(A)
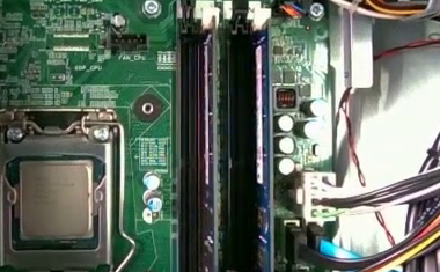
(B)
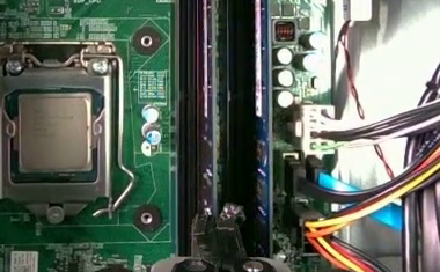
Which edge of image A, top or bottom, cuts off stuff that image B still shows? bottom
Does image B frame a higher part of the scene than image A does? no
